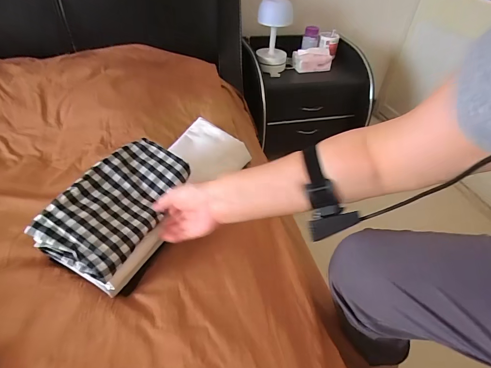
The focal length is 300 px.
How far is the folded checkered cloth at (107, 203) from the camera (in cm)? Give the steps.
Edge pixels: (155, 142), (57, 262)
Actual size: about 25.7 cm
Size in the image = sqrt((155 - 57)^2 + (262 - 142)^2) = 155 px
Distance from the camera = focal length * actual size / size in the image = 300 * 25.7 / 155 = 49.7 cm
